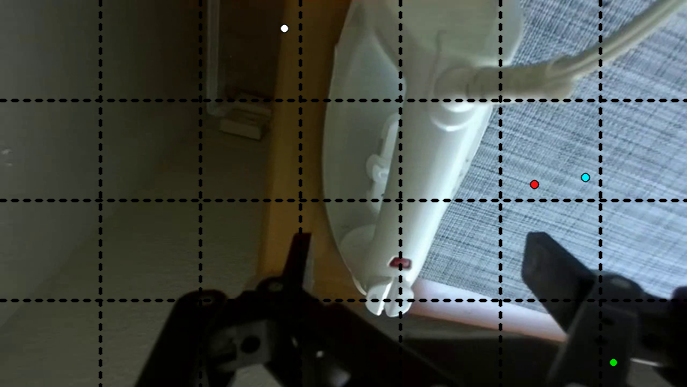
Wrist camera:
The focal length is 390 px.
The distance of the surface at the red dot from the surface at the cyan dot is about 3.8 cm.
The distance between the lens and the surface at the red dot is 31.8 cm.
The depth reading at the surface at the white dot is 25.6 cm.
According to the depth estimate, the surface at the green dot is 7.8 cm from the camera.
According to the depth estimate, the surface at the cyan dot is 31.3 cm from the camera.
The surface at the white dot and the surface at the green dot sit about 24.5 cm from each other.
